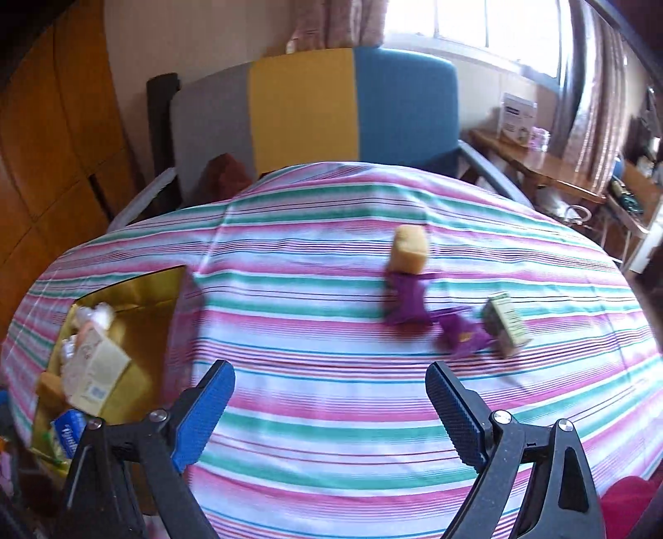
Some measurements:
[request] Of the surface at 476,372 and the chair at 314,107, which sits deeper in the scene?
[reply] The chair at 314,107.
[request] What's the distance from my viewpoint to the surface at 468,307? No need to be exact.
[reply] ~281mm.
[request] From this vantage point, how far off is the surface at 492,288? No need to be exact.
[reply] ~296mm.
